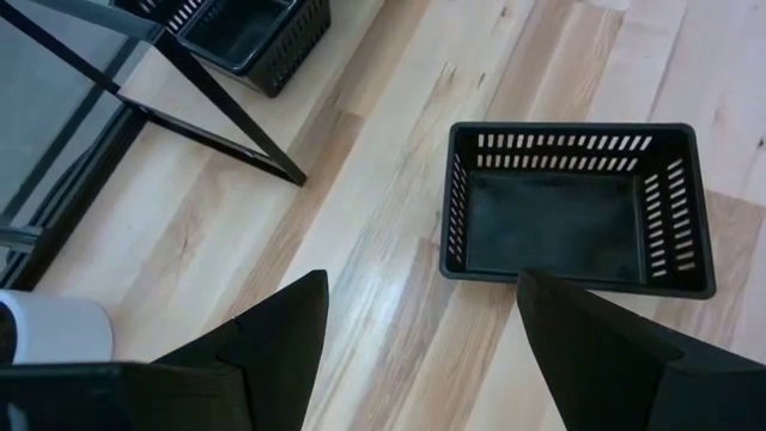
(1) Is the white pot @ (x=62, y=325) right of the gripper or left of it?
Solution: Left.
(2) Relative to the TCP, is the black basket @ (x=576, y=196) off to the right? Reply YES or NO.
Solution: YES.
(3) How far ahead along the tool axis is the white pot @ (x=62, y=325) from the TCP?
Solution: 0.154 meters.
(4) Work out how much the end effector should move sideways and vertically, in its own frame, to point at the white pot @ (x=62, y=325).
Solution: Left by 0.262 meters / down by 0.123 meters.
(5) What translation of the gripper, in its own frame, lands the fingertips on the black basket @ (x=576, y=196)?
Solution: Right by 0.138 meters / down by 0.031 meters / forward by 0.195 meters.
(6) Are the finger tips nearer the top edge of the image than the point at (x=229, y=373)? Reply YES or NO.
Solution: YES.
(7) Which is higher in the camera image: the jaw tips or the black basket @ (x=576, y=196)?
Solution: The black basket @ (x=576, y=196).
